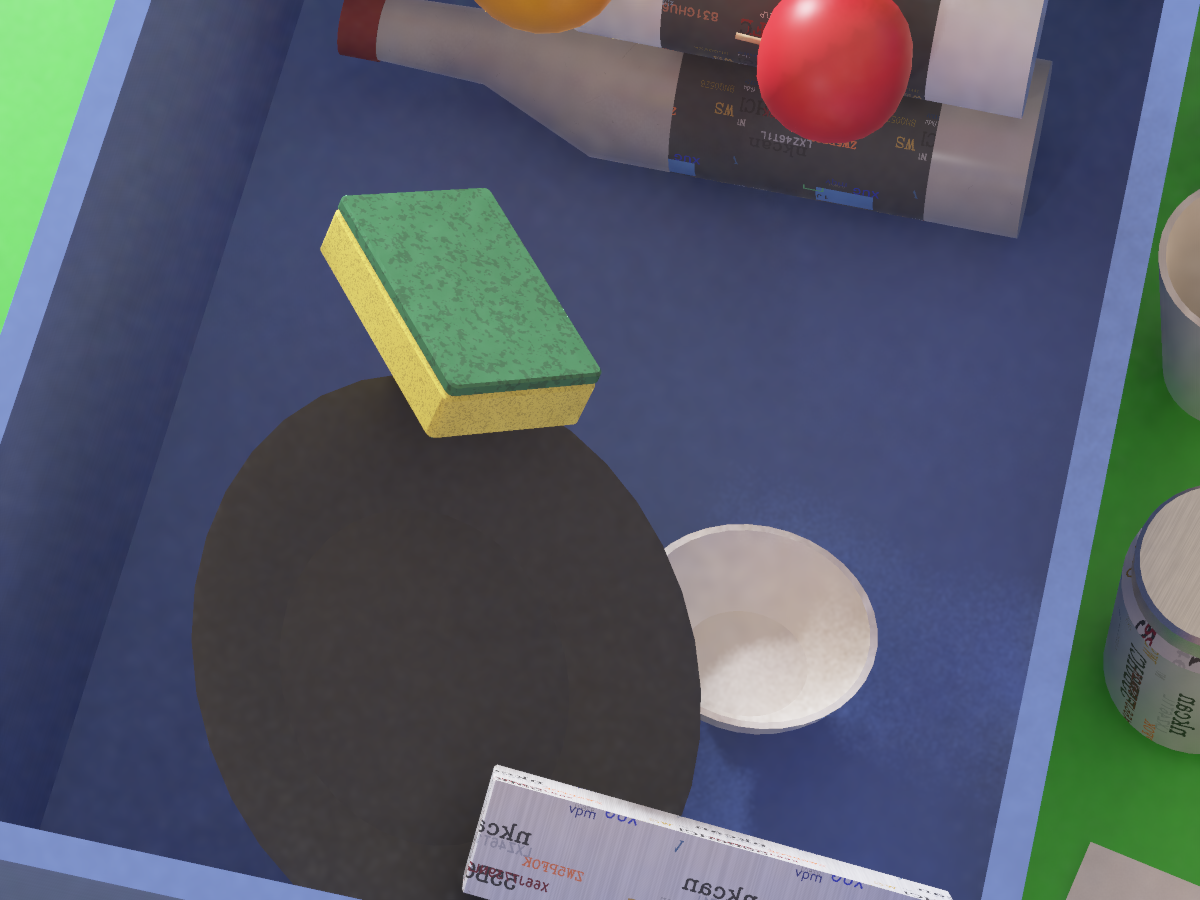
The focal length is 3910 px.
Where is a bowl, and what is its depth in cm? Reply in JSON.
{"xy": [772, 627], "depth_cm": 156.7}
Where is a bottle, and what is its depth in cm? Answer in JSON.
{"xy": [716, 116], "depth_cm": 163.3}
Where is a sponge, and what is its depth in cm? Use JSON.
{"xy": [459, 311], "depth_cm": 145.5}
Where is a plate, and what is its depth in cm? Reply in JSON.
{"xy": [431, 640], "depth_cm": 146.7}
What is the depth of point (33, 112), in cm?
172.0
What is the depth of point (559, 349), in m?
1.46
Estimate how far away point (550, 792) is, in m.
1.41
